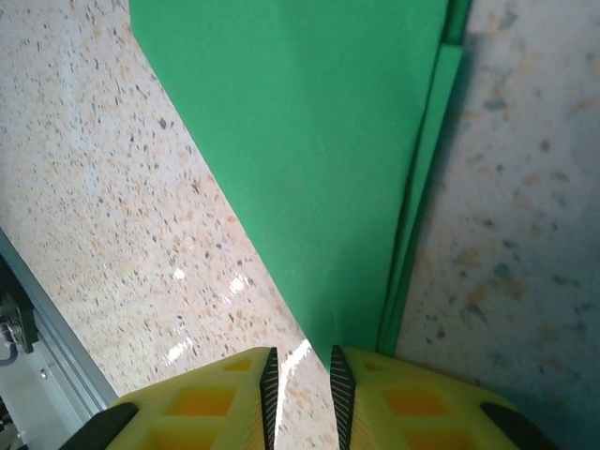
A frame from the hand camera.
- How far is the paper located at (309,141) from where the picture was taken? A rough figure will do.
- Roughly 8 cm from the viewpoint.
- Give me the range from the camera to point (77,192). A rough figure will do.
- It's 18 cm away.
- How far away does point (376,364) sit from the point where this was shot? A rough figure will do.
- Estimated at 8 cm.
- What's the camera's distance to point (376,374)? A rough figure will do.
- Estimated at 7 cm.
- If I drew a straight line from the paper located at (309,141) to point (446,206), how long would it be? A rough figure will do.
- It comes to 3 cm.
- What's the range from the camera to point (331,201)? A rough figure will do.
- Roughly 8 cm.
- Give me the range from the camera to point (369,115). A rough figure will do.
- Depth: 7 cm.
